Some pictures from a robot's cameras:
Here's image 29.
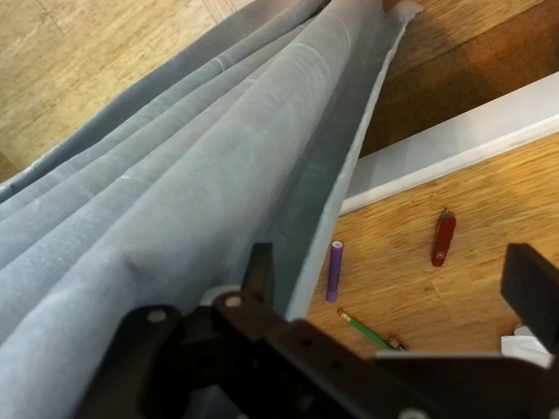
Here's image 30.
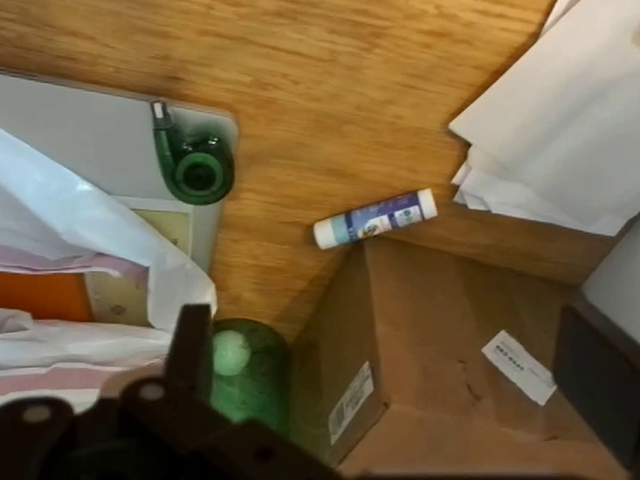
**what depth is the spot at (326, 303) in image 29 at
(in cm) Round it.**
73

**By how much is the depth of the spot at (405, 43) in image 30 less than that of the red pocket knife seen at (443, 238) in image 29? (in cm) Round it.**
17

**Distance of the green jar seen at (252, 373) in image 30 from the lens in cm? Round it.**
60

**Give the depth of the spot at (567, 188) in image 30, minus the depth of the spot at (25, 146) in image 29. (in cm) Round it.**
-113

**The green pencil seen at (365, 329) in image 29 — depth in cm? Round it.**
74

